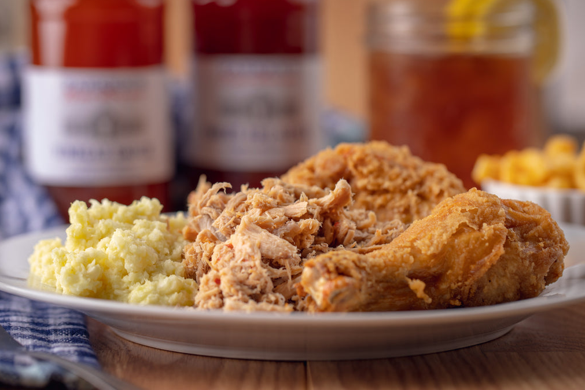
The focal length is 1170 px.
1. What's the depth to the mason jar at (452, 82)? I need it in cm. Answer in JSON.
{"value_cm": 64}
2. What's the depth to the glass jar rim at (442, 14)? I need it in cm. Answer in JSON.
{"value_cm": 64}
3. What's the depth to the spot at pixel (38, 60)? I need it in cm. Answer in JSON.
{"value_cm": 63}
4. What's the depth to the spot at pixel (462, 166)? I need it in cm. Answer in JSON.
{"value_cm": 64}
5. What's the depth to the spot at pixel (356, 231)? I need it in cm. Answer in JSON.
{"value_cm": 44}
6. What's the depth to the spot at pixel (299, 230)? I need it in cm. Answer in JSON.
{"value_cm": 42}
